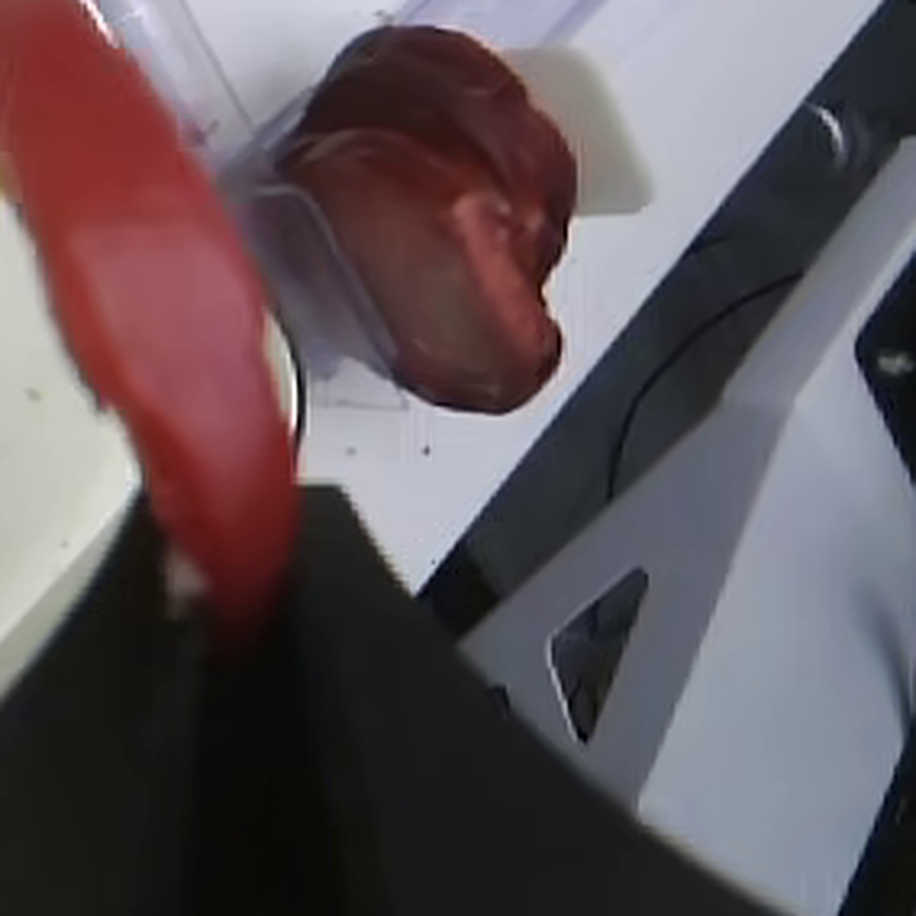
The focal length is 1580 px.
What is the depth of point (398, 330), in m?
0.284
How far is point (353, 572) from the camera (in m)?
0.100
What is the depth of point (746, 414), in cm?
39.8
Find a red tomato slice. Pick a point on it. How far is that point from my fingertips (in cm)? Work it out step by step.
Where the fingertips would meet: at (245, 596), depth ≈ 12.1 cm
Red tomato slice: at (117, 275), depth ≈ 9.4 cm
Ahead = object depth - fingertip depth = 9.4 - 12.1 = -2.7 cm
Right of the fingertips ≈ -0.8 cm
Down from the fingertips ≈ -2.5 cm
Distance = sqrt(ahead^2 + right^2 + down^2) = sqrt((-2.7)^2 + (-0.8)^2 + (-2.5)^2) = 3.8 cm
